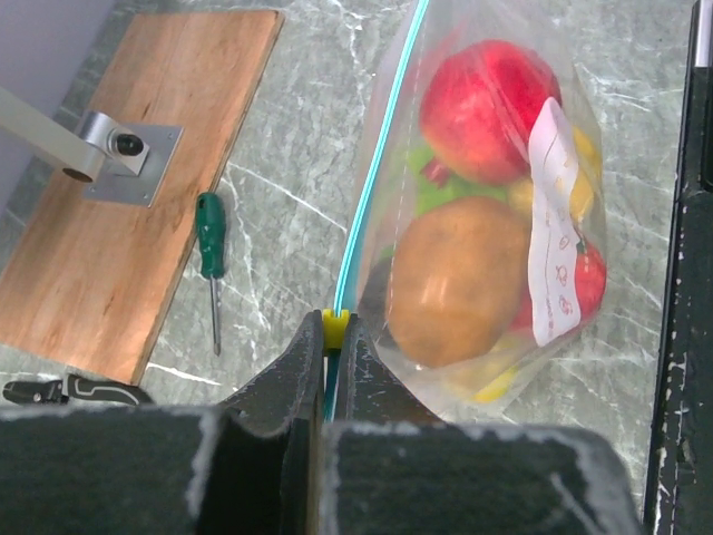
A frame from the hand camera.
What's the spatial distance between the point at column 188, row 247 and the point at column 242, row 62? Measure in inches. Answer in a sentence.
The vector from the point at column 188, row 247 to the point at column 242, row 62 has a length of 8.8 inches.
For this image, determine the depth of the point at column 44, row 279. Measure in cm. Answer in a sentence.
The point at column 44, row 279 appears at a camera distance of 50.6 centimeters.
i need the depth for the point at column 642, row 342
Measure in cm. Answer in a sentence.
The camera sees the point at column 642, row 342 at a depth of 33.9 centimeters.
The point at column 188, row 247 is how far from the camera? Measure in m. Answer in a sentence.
Seen from the camera, the point at column 188, row 247 lies at a depth of 0.475 meters.
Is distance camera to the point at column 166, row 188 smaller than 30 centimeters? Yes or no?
no
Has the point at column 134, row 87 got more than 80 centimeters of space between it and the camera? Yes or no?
no
